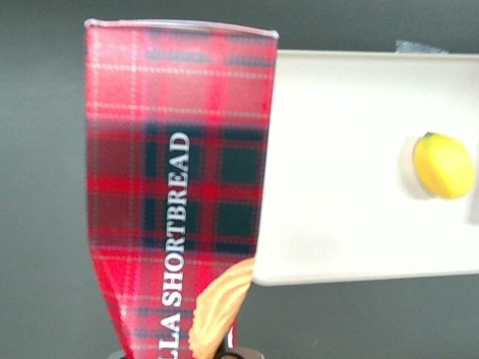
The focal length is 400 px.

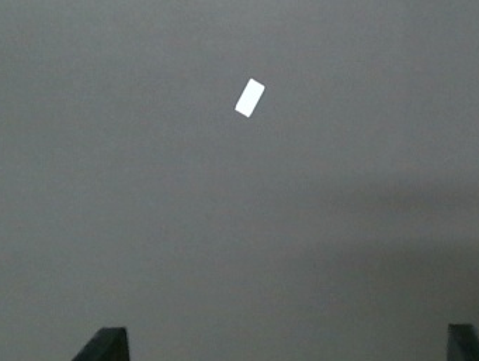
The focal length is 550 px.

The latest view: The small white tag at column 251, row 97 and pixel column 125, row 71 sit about 134mm from each other.
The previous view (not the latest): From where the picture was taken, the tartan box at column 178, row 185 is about 83mm away.
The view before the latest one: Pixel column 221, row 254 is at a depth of 86mm.
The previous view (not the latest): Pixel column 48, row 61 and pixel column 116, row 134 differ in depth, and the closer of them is pixel column 116, row 134.
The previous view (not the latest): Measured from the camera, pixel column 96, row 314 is 445mm away.
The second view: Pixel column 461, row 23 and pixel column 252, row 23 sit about 216mm from each other.
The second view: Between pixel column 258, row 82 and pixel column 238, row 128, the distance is 54mm.
